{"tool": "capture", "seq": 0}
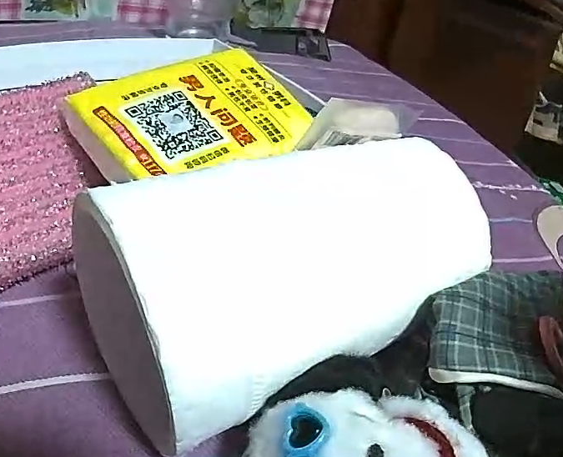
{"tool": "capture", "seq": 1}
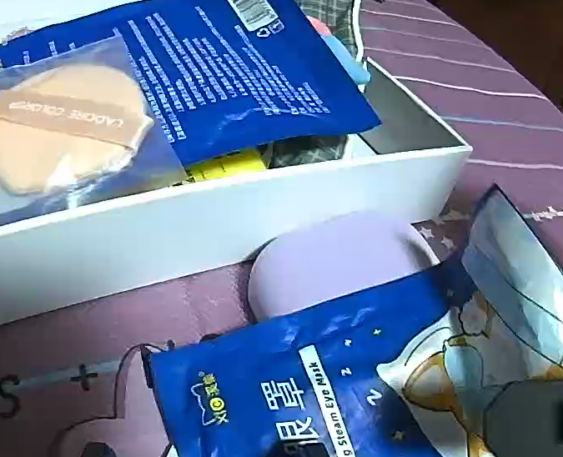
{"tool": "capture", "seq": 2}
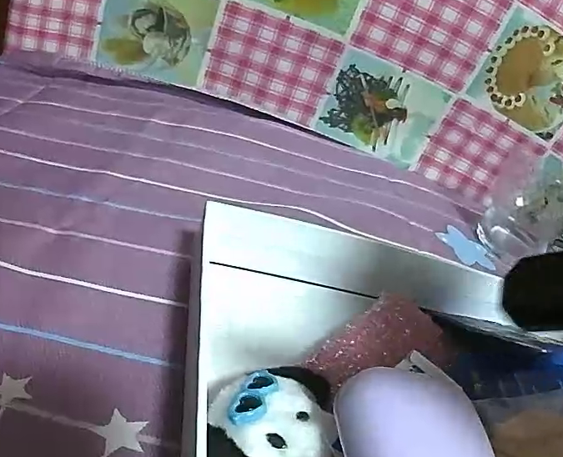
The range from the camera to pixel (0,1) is 48.8 cm.
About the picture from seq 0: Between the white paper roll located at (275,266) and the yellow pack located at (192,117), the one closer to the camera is the white paper roll.
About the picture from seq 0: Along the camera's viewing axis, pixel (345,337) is 14.9 cm out.
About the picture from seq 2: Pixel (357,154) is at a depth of 53.9 cm.
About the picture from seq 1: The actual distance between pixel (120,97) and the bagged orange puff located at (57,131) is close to 2.2 cm.
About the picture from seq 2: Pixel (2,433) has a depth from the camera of 15.7 cm.
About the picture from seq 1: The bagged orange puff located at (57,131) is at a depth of 13.5 cm.
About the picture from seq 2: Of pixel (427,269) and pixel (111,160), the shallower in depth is pixel (427,269).
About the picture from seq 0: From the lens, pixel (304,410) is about 12.7 cm away.
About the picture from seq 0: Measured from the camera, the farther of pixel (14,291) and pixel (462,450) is pixel (14,291).
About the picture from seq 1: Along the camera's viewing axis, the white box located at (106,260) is 13.8 cm out.
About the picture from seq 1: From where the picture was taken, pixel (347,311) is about 14.5 cm away.
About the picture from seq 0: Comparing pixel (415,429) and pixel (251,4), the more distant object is pixel (251,4).
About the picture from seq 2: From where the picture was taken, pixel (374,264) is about 29.8 cm away.
